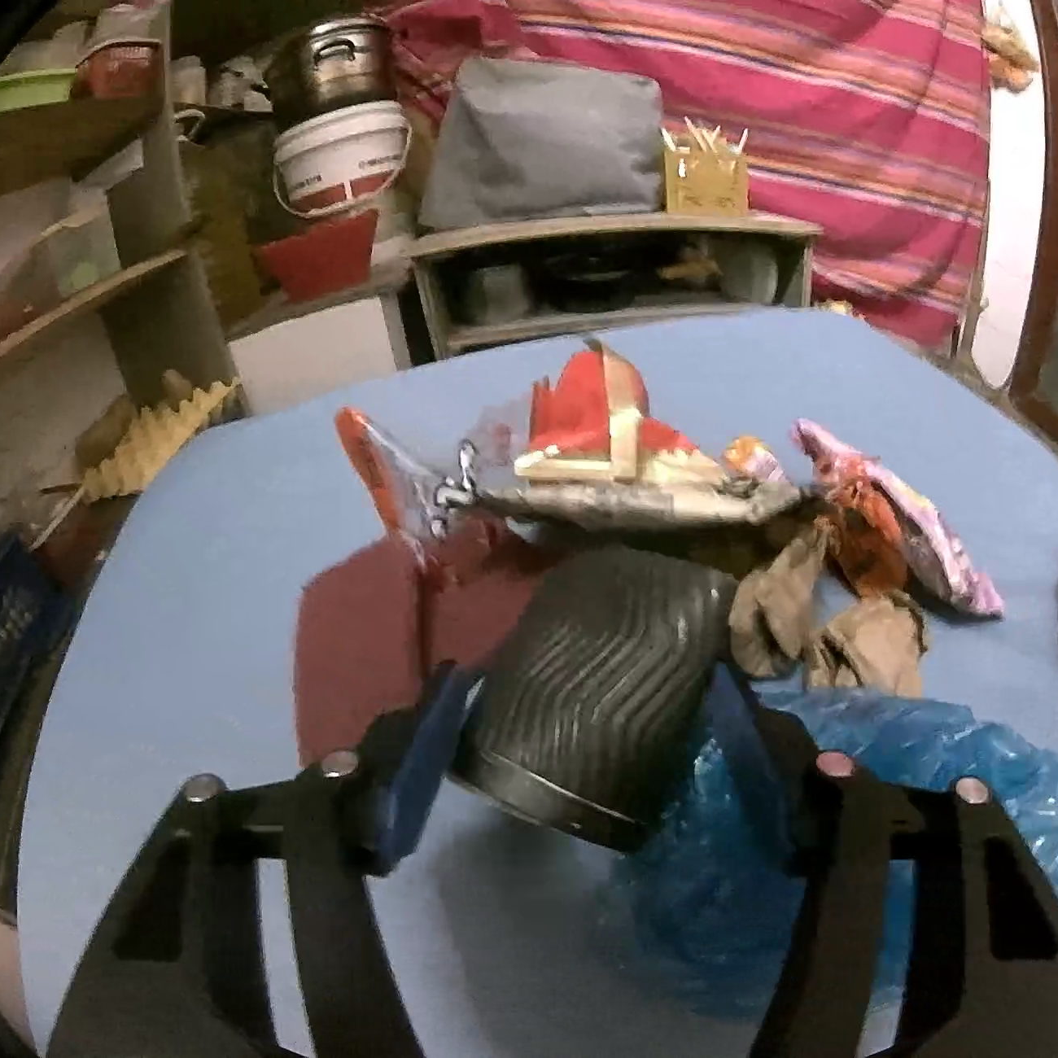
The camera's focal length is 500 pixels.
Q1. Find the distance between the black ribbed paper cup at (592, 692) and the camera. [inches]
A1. It's about 4.1 inches away.

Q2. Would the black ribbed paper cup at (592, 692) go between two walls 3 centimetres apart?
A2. No

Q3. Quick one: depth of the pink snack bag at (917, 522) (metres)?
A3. The depth is 0.154 metres.

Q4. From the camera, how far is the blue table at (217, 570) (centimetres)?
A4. 23.6 centimetres, roughly.

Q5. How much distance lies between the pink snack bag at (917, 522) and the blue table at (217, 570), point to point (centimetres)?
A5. Approximately 34.7 centimetres.

